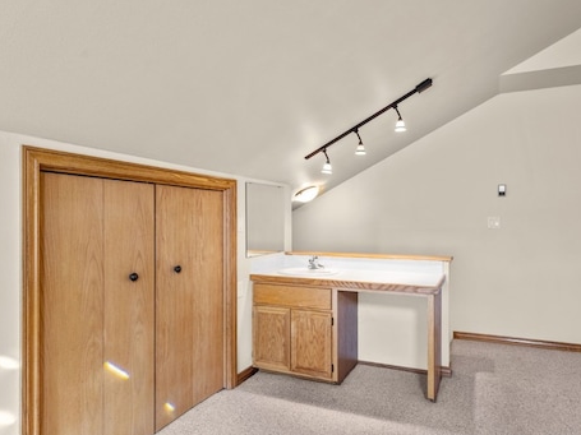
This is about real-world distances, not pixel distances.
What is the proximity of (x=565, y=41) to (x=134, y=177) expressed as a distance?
3418 mm

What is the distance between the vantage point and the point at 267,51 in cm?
166

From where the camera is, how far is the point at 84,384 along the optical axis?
1.94 m

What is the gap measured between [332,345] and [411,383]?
0.70 meters

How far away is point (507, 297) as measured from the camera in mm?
3470

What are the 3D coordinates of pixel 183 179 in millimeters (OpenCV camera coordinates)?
(-661, -240, 2439)

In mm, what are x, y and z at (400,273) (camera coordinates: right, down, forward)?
(940, 477, 3017)

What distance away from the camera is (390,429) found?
2.13m

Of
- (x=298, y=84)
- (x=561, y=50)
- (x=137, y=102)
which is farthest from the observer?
(x=561, y=50)

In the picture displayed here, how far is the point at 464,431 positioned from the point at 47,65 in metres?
2.65

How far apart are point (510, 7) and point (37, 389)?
3.09 metres

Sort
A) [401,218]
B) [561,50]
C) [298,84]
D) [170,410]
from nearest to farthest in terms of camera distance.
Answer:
[298,84], [170,410], [561,50], [401,218]

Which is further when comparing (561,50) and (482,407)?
(561,50)

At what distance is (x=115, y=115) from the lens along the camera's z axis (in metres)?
1.73

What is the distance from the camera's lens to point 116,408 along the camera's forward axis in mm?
2079

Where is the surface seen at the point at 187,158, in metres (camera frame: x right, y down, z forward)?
(-0.62, -0.36, 2.37)

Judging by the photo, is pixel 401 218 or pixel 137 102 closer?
pixel 137 102

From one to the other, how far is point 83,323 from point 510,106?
12.7ft

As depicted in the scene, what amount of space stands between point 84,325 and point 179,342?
0.66 m

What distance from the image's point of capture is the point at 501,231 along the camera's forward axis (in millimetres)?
3502

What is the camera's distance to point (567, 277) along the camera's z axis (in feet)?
10.6

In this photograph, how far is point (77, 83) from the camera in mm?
1474
